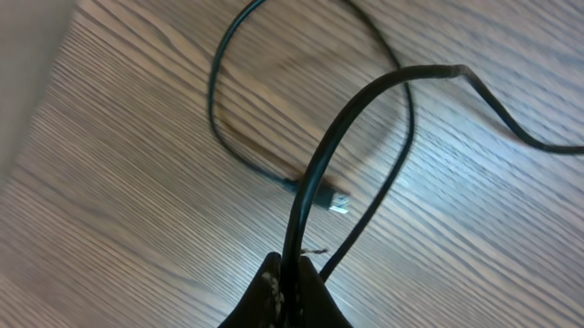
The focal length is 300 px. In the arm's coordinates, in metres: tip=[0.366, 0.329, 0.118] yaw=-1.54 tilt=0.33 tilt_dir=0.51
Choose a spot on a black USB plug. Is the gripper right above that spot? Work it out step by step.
Black USB plug: at (331, 199)
Spot straight below the gripper: (318, 183)
Offset right in the image ≈ 0.010 m
Offset up in the image ≈ -0.010 m
Image right, in the arm's axes = (cos(yaw), sin(yaw)) = (cos(-1.54), sin(-1.54)) = (0.031, -1.000)
Image up, in the arm's axes = (-sin(yaw), cos(yaw)) = (1.000, 0.031)
Move = offset right * image right + offset up * image up = 0.010 * (0.031, -1.000) + (-0.010) * (1.000, 0.031) = (-0.010, -0.010) m
New position = tip + move = (0.366, 0.329) + (-0.010, -0.010) = (0.356, 0.319) m
Length of the move = sqrt((-0.010)^2 + (-0.010)^2) = 0.014 m
Lined up (within 0.02 m)? 0.014 < 0.02, so yes
